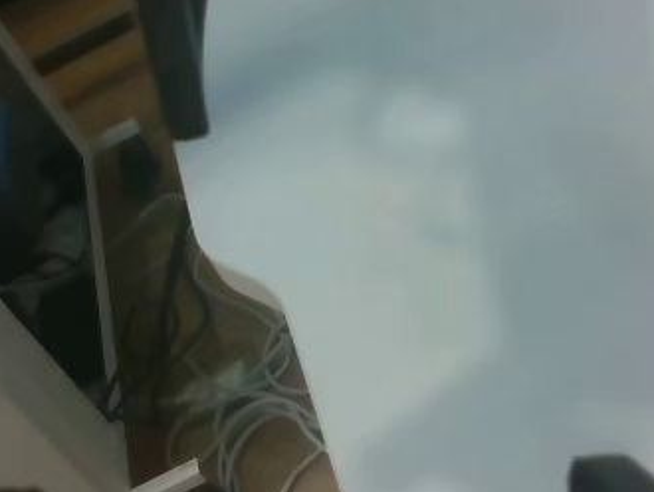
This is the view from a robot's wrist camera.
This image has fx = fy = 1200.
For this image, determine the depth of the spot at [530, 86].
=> About 16.8 inches from the camera.
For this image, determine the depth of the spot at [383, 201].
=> About 16.5 inches from the camera.
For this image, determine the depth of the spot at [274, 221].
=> About 17.1 inches from the camera.
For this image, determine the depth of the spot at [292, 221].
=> About 17.0 inches from the camera.
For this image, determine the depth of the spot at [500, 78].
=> About 17.2 inches from the camera.
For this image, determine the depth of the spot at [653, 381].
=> About 13.1 inches from the camera.
